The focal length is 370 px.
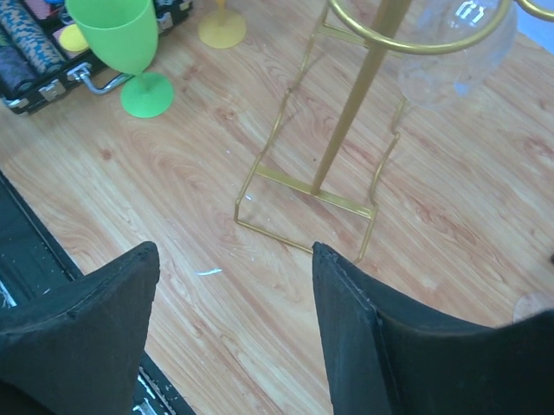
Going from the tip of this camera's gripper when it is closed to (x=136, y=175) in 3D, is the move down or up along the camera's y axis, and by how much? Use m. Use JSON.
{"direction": "up", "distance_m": 0.058}

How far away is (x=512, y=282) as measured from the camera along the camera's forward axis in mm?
470

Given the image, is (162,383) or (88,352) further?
(162,383)

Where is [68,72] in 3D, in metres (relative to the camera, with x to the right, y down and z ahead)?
(-0.276, -0.180, 0.468)

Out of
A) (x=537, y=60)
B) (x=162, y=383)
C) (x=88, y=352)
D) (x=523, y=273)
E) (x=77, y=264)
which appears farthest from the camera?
(x=537, y=60)

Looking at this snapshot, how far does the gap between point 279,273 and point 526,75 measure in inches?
18.54

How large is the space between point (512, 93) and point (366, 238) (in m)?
0.339

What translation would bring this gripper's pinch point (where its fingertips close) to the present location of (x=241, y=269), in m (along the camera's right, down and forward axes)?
(-0.026, 0.057, 0.296)

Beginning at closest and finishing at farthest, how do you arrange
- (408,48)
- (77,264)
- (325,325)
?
(325,325) → (408,48) → (77,264)

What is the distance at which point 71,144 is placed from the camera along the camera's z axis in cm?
47.5

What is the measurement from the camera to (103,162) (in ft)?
1.545

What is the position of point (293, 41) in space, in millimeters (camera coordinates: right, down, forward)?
(23, -250, 557)

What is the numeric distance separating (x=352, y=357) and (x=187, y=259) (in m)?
0.376

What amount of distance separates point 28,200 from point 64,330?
46.3 centimetres

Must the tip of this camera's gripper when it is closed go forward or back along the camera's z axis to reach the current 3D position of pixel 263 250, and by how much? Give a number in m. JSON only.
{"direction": "forward", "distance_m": 0.306}

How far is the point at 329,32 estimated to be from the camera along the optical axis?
1.863ft

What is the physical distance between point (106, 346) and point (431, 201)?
470 millimetres

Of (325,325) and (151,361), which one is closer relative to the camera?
(325,325)

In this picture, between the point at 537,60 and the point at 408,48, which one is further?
the point at 537,60

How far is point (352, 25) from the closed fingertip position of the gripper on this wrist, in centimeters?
10.8

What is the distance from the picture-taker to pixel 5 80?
1.479 ft

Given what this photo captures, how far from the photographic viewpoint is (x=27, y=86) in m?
0.457

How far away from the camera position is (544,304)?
0.465 meters

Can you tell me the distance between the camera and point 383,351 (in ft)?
0.224

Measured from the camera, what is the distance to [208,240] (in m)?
0.452

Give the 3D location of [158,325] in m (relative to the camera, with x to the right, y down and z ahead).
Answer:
(-0.136, 0.135, 0.416)

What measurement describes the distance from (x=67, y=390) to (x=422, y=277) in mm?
447
